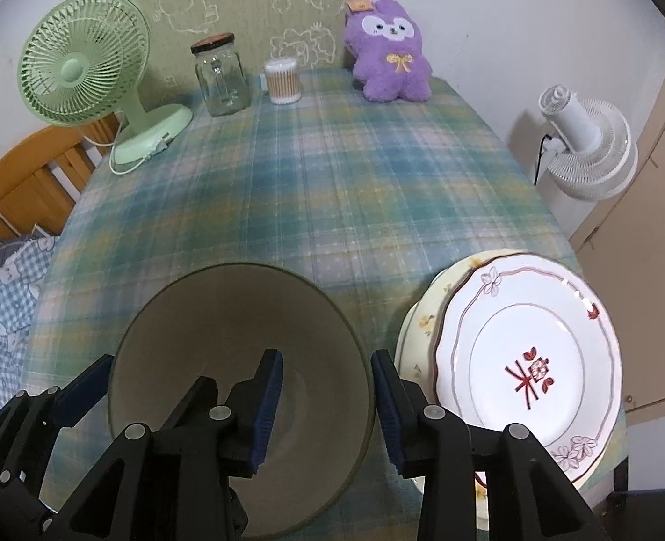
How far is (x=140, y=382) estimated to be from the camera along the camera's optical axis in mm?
114

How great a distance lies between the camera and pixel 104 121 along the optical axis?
42.2 centimetres

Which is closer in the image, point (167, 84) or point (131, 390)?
point (131, 390)

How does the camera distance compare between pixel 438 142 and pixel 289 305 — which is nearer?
pixel 289 305

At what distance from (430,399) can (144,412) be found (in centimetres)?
15.7

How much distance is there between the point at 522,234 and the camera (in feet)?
0.879

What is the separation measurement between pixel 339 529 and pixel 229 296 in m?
0.178

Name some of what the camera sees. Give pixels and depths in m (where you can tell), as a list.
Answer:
- olive-green bowl (234, 334): 0.142 m
- cream plate (426, 320): 0.180 m
- white fan (585, 147)

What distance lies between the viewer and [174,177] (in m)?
0.336

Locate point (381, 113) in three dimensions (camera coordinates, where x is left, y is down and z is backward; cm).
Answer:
(-7.7, -24.1, -39.3)

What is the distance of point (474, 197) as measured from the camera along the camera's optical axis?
11.66 inches

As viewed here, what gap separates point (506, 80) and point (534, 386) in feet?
2.293

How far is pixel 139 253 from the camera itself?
0.271 metres

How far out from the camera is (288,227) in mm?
278

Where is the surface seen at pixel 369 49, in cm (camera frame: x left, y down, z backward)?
(-6.2, -35.9, -36.3)

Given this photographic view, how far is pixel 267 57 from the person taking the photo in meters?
0.446

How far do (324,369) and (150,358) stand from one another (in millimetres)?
91

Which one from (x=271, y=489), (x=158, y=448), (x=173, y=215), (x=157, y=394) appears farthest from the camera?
(x=173, y=215)
